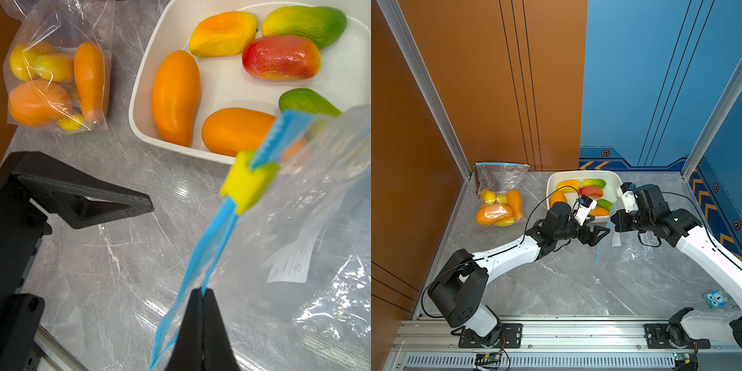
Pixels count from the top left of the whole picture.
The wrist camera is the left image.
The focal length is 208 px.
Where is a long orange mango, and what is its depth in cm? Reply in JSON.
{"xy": [175, 96], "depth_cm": 34.4}
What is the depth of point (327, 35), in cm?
31.2
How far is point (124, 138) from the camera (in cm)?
43.2
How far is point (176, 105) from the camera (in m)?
0.344
